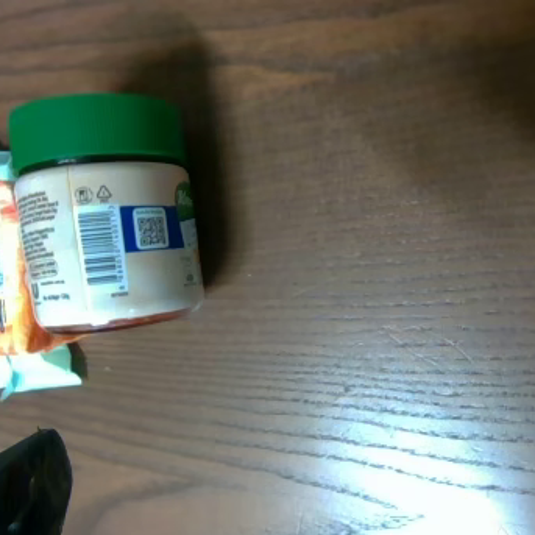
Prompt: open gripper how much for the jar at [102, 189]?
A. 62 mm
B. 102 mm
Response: A.

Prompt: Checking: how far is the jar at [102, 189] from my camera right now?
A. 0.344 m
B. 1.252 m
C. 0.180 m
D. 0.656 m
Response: C.

